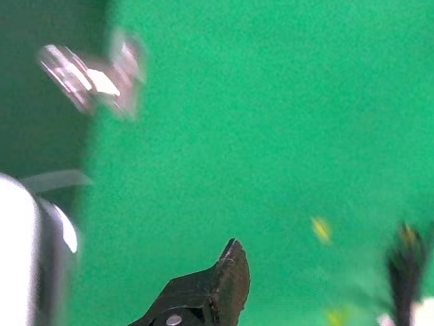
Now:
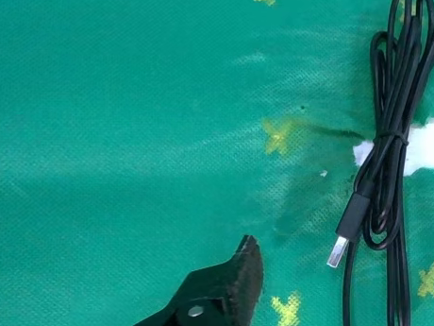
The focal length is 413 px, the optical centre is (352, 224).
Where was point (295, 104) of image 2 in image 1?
[342, 297]
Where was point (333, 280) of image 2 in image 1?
out of view
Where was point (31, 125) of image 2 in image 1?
hidden
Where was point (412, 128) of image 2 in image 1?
[416, 307]
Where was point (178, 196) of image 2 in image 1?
out of view
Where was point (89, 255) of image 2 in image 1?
out of view
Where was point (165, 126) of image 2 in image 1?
[263, 316]
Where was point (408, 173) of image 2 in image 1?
out of view
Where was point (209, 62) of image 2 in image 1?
[289, 275]
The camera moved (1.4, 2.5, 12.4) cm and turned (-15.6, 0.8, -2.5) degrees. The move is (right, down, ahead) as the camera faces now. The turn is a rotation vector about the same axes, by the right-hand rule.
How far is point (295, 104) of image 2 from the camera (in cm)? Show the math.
In image 1: (342, 297)
Lens distortion: small
Corrected for the turn = (342, 297) rotated by (15.6, -0.8, 2.5) degrees = (336, 183)
Parallax in y = 183 − 104 = 79 px
Pixels from centre = 183 − 224 = -41 px
Depth = (focal length × move down − pixels from centre × move ahead) ÷ parallax = (413 × 2.5 − (-41) × 12.4) ÷ 79 = (1032.5 − (-508.4)) ÷ 79 = 1540.9 ÷ 79 = 19.5 cm
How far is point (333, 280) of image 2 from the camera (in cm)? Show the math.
In image 1: out of view, so can't triangulate
Depth ≈ 19.3 cm
